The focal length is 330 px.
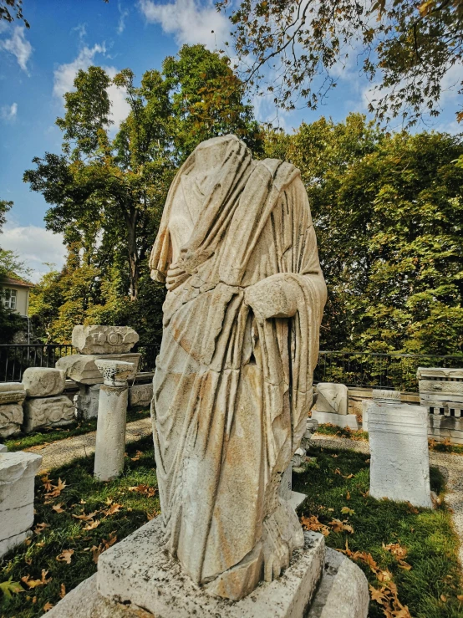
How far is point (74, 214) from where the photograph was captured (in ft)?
47.9

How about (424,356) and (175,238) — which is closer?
(175,238)

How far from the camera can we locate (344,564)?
174 centimetres

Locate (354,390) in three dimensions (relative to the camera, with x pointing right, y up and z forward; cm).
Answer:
(326, -216, 870)

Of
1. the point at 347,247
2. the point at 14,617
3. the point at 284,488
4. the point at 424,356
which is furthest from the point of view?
the point at 347,247

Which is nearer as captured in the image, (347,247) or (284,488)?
(284,488)

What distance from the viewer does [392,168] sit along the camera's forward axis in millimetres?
9766

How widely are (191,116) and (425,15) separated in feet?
21.3

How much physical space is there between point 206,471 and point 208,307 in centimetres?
68

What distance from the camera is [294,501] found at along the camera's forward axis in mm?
3826

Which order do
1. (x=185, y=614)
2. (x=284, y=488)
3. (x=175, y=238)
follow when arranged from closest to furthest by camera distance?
(x=185, y=614) → (x=175, y=238) → (x=284, y=488)

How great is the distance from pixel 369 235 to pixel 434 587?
951cm

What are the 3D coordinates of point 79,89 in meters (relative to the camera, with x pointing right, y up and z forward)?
(-6.81, 9.87, 14.79)

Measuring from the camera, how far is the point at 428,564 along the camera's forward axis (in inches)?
113

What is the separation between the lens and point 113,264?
16.1 m

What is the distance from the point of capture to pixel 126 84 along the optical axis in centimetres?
1480

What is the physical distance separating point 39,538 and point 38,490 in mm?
1036

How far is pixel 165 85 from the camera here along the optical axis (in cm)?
1374

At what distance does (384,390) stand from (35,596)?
7.44 metres

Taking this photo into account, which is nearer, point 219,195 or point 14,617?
point 219,195

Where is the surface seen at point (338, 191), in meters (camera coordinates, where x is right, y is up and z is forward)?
(3.56, 3.90, 10.91)

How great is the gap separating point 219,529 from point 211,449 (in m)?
0.31

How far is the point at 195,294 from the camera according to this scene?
4.87 ft
